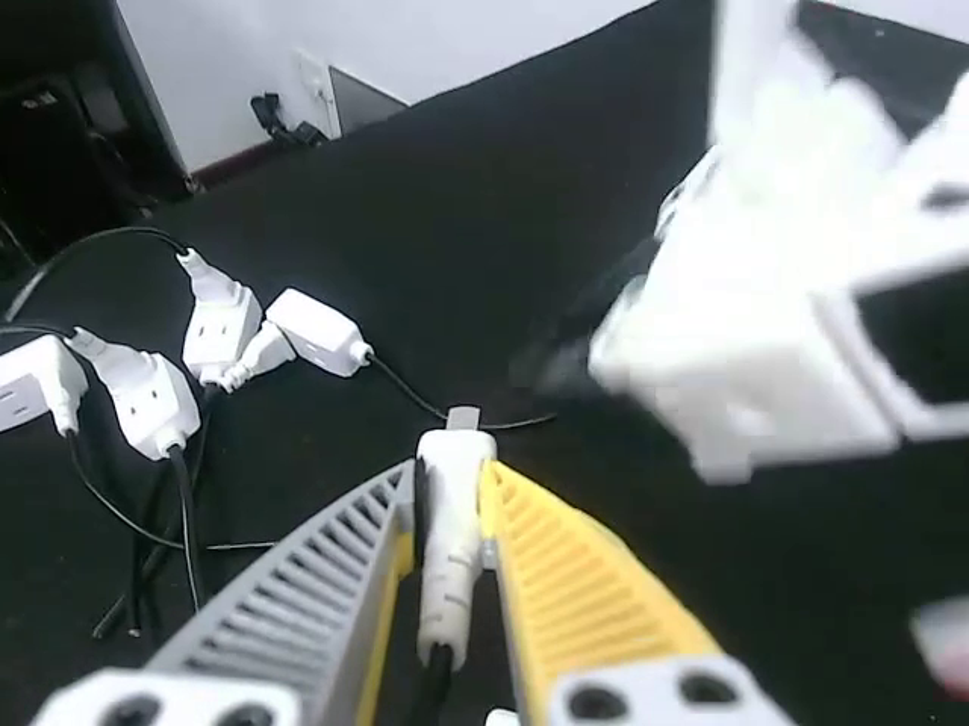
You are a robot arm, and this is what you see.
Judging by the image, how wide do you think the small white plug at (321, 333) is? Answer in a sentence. The true width of the small white plug at (321, 333) is 2.9 centimeters.
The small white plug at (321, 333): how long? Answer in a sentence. The actual length of the small white plug at (321, 333) is close to 5.9 centimeters.
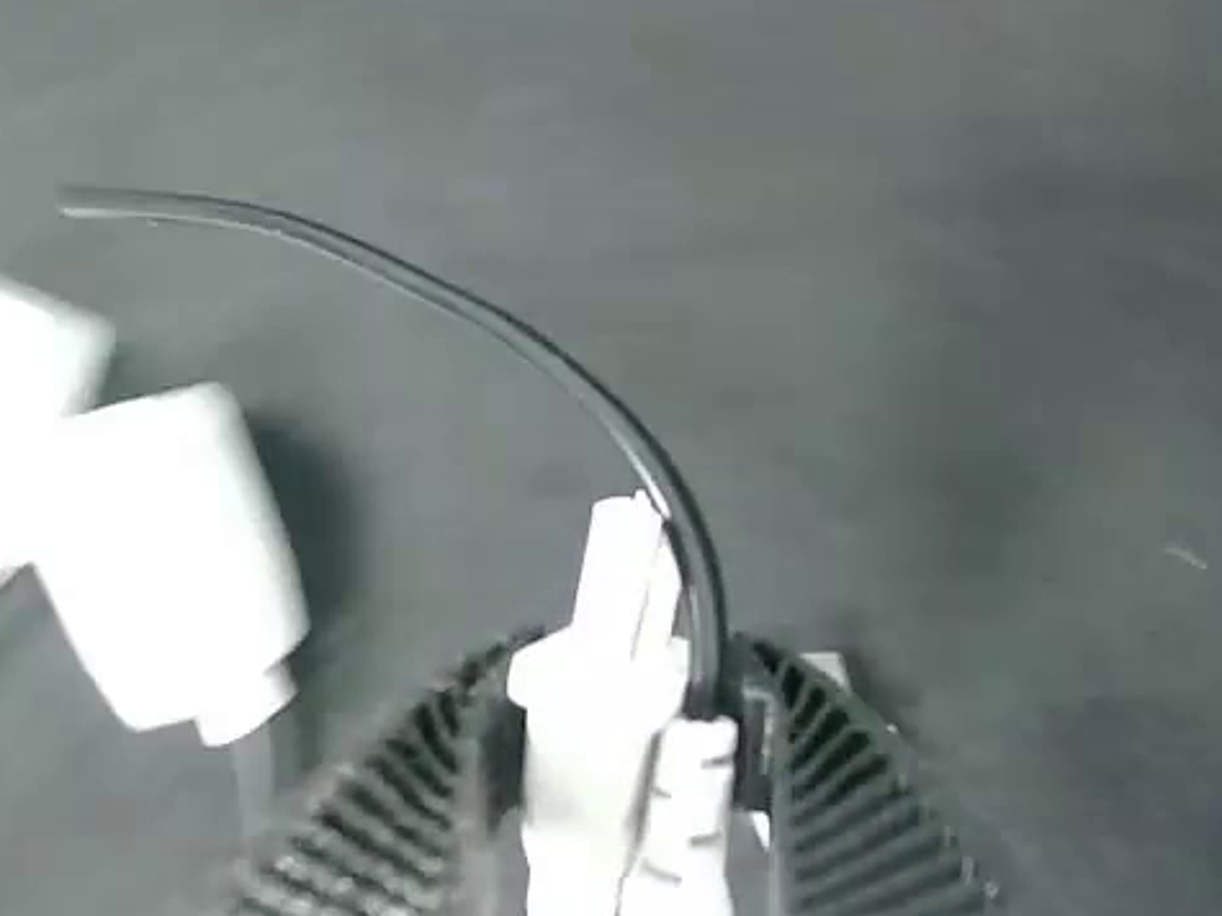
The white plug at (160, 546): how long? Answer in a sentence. The actual length of the white plug at (160, 546) is close to 6.0 centimeters.
